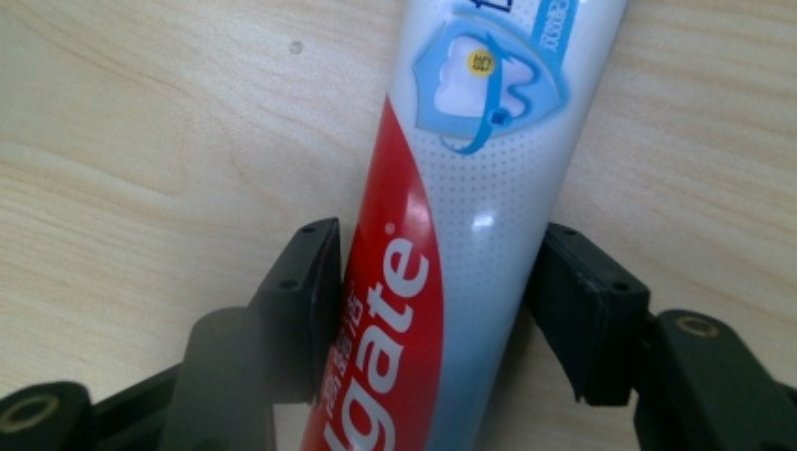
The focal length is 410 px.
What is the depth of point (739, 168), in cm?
10.4
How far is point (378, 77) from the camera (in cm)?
10.7
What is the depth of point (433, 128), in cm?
6.5
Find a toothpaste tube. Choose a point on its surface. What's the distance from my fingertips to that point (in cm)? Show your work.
Where the fingertips would meet: at (430, 248), depth: about 11.2 cm
Toothpaste tube: at (502, 61), depth: about 6.5 cm
Ahead = object depth - fingertip depth = 6.5 - 11.2 = -4.7 cm
Right of the fingertips: about 0.8 cm
Down from the fingertips: about -3.3 cm
Straight-line distance = sqrt(ahead^2 + right^2 + down^2) = sqrt((-4.7)^2 + 0.8^2 + (-3.3)^2) = 5.8 cm
